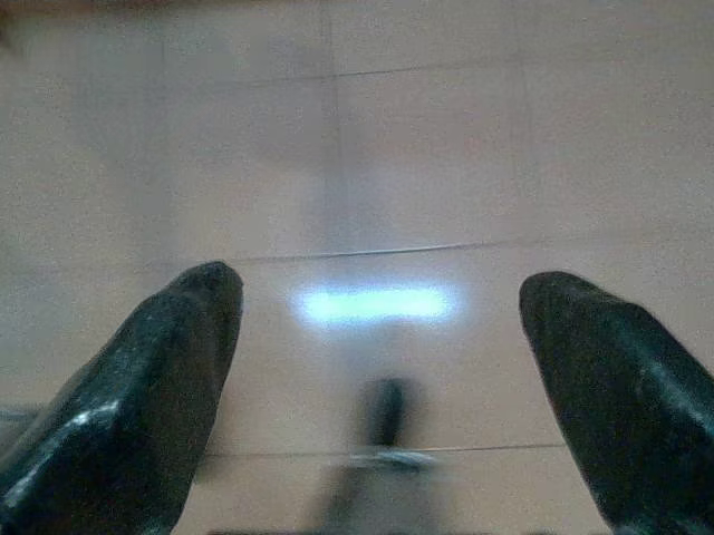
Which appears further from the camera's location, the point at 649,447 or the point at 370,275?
the point at 370,275

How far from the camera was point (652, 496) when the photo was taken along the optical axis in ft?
0.204

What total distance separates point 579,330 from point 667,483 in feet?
0.082

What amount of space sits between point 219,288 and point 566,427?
7.0 centimetres

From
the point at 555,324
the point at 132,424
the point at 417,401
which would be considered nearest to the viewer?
the point at 132,424

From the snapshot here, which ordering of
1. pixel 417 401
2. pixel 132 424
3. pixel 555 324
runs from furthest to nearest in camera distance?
pixel 417 401, pixel 555 324, pixel 132 424

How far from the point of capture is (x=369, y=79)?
717 mm

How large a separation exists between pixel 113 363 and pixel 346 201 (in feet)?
2.122

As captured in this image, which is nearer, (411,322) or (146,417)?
(146,417)

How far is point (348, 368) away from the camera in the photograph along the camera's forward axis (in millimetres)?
661

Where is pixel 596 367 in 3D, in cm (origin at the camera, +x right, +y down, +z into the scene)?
(3.9, 1.7, 7.3)

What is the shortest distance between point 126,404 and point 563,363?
0.072 metres

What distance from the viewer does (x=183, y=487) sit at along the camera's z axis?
0.234 feet

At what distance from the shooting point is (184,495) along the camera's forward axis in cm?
7.2

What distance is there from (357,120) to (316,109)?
0.071 meters

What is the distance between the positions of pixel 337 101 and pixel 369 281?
29.3 centimetres

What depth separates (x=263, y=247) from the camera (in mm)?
704

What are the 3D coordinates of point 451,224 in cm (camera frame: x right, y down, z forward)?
(14.1, -5.6, 67.9)

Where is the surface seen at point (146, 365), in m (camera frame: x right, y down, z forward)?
(-0.029, 0.014, 0.062)

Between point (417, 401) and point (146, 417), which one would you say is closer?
point (146, 417)

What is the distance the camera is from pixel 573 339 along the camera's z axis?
0.079 metres

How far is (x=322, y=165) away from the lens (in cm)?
71.0

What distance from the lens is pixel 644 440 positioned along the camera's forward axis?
0.208 ft
